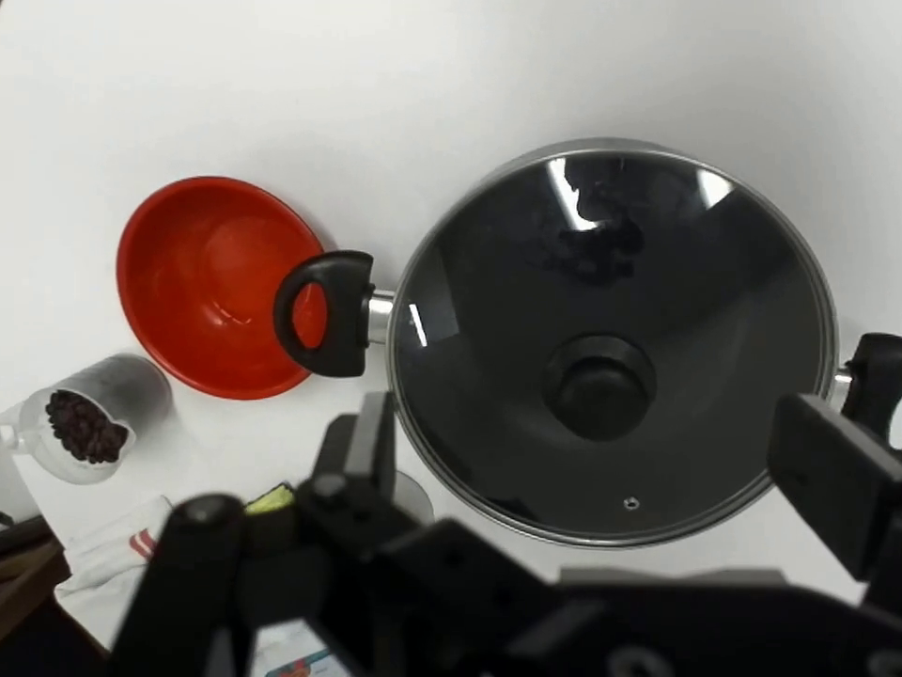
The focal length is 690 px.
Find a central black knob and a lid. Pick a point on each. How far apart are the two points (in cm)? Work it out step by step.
Central black knob: pixel (598, 374), depth ~ 35.3 cm
Lid: pixel (614, 316), depth ~ 37.4 cm
Gap in the image plane ~ 3.4 cm
Depth gap = 37.4 - 35.3 = 2.1 cm
Straight-line distance = sqrt(gap in the image plane**2 + depth gap**2) = sqrt(3.4**2 + 2.1**2) = 4.0 cm
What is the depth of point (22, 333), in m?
0.59
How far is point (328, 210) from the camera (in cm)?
50.2
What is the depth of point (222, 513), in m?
0.11
